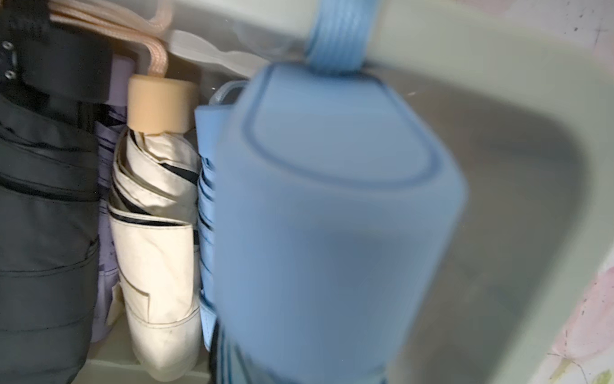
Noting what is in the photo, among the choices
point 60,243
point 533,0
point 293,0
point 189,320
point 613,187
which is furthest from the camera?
point 533,0

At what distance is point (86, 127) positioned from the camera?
0.115 metres

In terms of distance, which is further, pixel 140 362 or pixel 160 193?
pixel 140 362

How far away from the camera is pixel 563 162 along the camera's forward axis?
2.71 inches

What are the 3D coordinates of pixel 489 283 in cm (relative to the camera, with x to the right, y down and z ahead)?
(4.7, 2.2, 8.5)

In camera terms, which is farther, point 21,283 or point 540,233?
point 21,283

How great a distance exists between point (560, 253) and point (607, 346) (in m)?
0.356

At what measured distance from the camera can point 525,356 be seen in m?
0.080

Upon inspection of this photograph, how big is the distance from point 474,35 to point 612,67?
0.252 m

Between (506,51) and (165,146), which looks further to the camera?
(165,146)

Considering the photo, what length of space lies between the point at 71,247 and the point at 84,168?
0.105 ft

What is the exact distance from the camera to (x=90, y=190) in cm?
12.2

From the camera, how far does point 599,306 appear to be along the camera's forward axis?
0.300 metres

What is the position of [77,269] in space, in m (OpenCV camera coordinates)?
(-0.101, 0.032, 0.123)

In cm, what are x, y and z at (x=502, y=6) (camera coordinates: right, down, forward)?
(11.9, -10.6, 20.0)

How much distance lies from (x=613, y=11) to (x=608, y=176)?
22.4 cm

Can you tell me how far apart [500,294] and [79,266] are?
15.5 centimetres

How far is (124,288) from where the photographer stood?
0.147 m

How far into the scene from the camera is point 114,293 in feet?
0.559

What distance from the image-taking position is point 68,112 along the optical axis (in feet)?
0.350

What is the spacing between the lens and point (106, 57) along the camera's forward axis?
11.2cm

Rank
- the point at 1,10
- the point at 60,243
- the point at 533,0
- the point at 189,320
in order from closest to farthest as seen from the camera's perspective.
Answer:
the point at 1,10 < the point at 60,243 < the point at 189,320 < the point at 533,0
